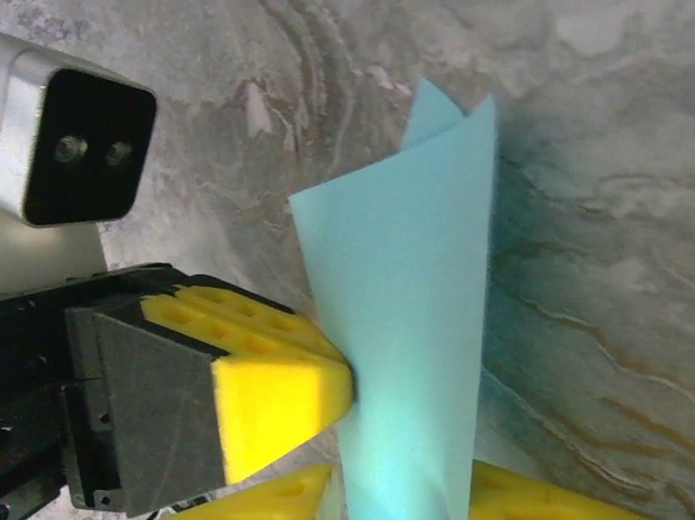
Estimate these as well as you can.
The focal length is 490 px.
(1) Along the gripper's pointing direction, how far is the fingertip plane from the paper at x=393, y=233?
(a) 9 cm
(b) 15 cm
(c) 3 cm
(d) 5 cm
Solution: (c) 3 cm
